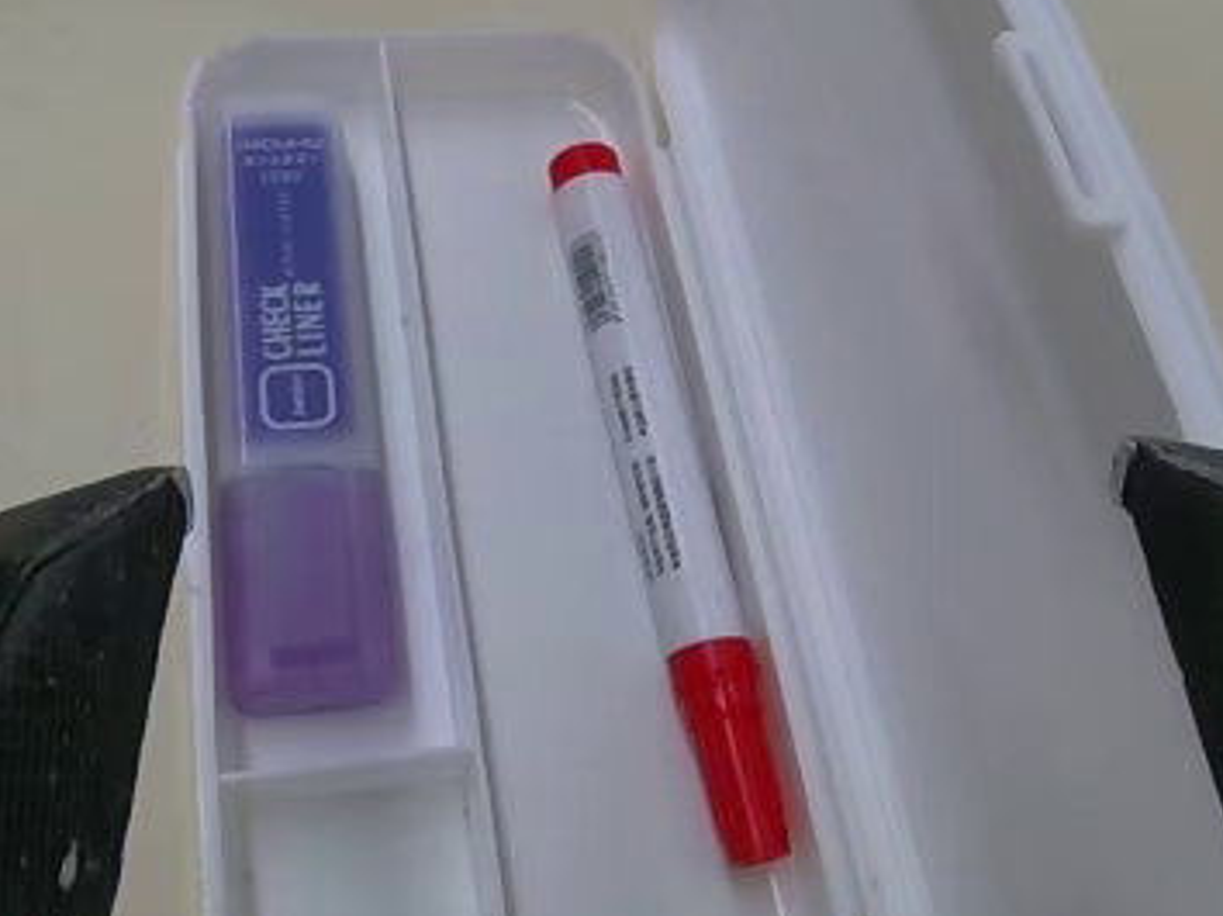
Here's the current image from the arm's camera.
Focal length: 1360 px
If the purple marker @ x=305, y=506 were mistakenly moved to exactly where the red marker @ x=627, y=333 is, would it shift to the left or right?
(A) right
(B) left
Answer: A
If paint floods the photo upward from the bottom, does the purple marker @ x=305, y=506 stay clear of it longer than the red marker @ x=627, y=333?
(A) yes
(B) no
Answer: B
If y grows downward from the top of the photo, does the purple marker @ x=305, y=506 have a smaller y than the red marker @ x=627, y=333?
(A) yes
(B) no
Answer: B
